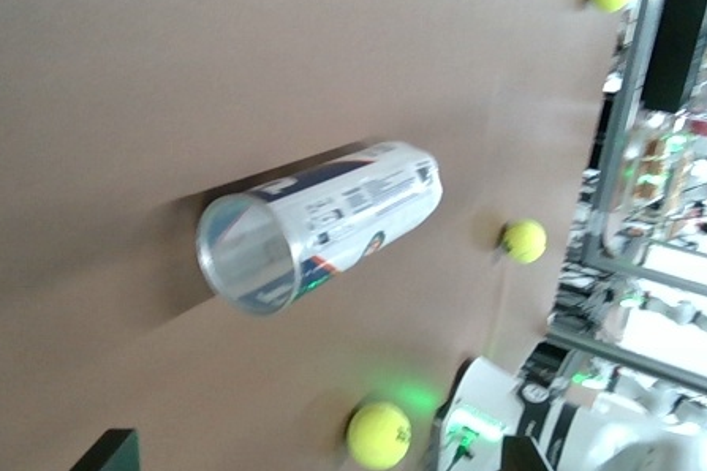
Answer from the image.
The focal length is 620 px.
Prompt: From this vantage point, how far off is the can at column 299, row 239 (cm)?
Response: 35.7 cm

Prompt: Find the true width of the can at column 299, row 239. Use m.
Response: 0.070 m

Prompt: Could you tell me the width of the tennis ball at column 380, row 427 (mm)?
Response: 66 mm

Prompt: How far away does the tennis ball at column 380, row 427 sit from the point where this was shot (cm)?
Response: 63.2 cm

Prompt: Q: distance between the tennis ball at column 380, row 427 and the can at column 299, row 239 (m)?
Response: 0.342 m

